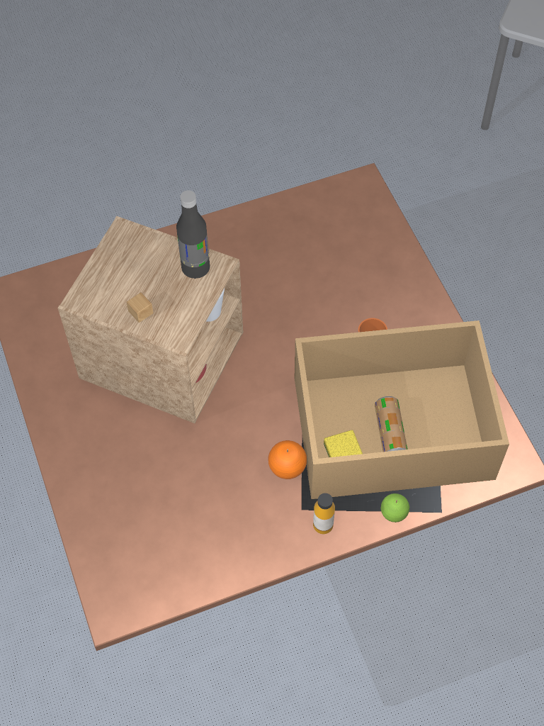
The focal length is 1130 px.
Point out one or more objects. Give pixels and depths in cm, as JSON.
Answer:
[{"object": "can", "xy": [390, 424], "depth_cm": 244.4}]

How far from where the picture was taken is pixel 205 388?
8.367 ft

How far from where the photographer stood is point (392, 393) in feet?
8.342

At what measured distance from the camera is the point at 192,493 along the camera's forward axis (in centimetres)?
242.6

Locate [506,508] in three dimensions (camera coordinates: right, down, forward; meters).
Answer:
(0.670, 0.415, 3.228)

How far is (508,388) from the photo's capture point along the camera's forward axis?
3.430 metres

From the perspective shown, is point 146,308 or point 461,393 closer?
point 146,308

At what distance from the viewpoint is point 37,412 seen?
2528 millimetres

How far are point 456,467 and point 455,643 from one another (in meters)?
0.863

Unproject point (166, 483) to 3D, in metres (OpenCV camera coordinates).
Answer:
(-0.228, 0.259, 2.438)

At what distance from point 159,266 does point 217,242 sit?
41.4cm

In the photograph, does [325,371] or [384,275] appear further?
[384,275]

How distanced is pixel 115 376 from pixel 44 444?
0.214 m

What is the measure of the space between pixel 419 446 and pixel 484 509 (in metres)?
0.837

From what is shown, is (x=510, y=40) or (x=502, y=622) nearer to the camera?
(x=502, y=622)

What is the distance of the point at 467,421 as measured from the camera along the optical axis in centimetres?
250.6

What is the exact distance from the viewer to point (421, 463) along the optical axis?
2322 millimetres

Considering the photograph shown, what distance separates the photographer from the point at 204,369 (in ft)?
8.384
